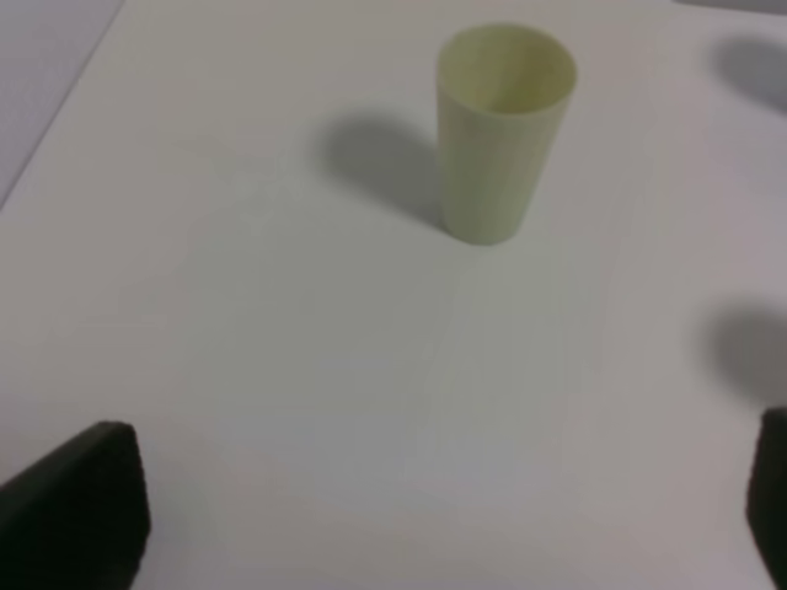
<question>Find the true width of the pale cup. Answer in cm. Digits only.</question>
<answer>5.4</answer>
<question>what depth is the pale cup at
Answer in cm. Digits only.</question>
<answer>31.8</answer>
